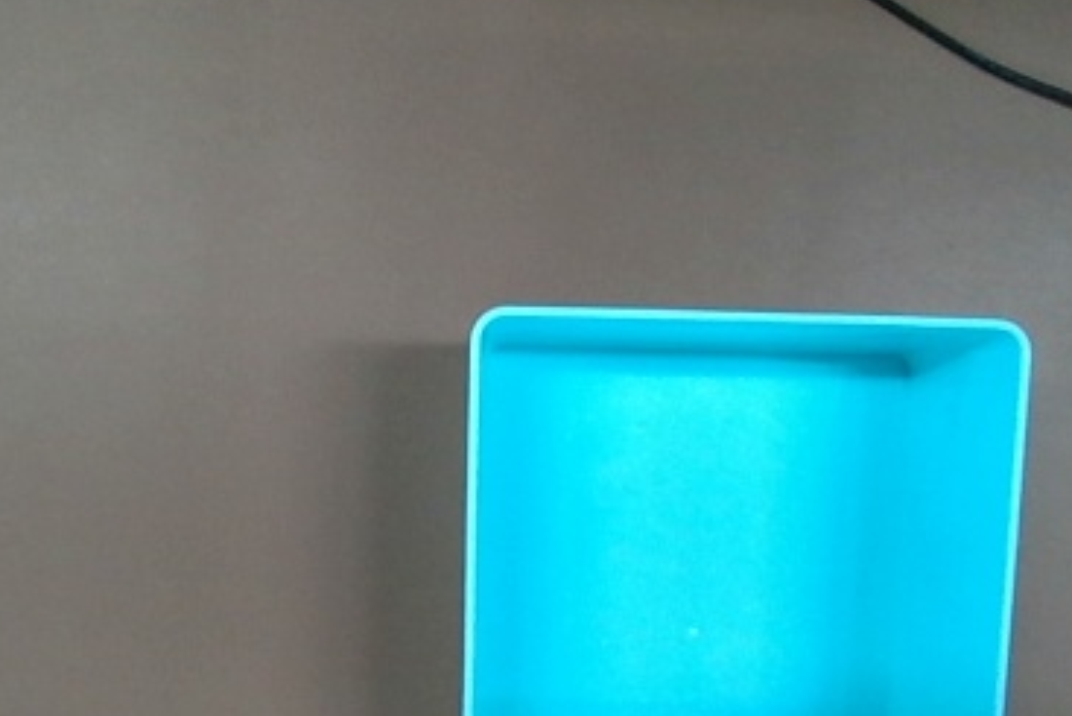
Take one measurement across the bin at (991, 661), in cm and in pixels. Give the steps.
Actual span ≈ 25.7 cm
Edges: (464, 664), (1004, 677)
Apparent span = sqrt((1004 - 464)^2 + (677 - 664)^2) = 540 px
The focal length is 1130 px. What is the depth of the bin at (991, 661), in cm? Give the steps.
Distance from the camera = focal length * actual span / apparent span = 1130 * 25.7 / 540 = 53.8 cm
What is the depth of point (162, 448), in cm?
57.7
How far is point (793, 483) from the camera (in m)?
0.587
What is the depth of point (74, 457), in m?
0.576
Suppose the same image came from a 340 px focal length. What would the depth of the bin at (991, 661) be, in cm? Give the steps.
Distance from the camera = focal length * actual span / apparent span = 340 * 25.7 / 540 = 16.2 cm
